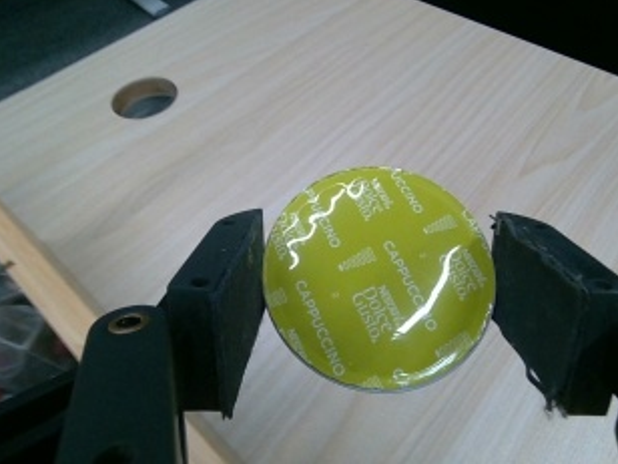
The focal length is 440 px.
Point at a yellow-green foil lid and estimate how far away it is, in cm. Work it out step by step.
Location: (380, 268)
Opposite edges: (263, 269), (493, 288)
Span in the image = sqrt((493 - 263)**2 + (288 - 269)**2) = 231 px
True span ~ 4.6 cm
Distance = focal length * true span / span in the image = 440 * 4.6 / 231 = 8.8 cm
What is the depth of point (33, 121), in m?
0.323
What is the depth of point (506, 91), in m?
0.333
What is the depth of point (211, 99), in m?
0.333
